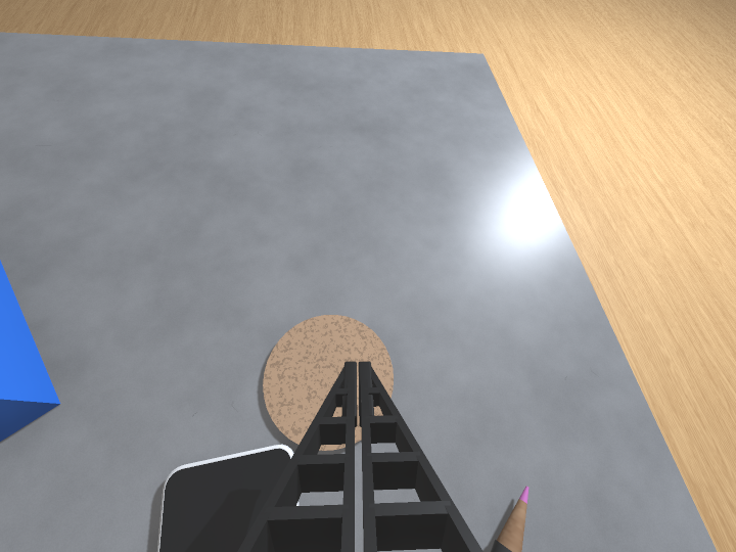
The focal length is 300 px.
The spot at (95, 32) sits 140.1 cm from the camera.
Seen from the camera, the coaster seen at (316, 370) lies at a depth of 21.9 cm.
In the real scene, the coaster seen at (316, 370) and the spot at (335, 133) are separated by 26.2 cm, point to point.
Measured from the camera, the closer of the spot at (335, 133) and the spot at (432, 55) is the spot at (335, 133).
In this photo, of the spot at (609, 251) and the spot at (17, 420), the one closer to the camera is the spot at (17, 420).
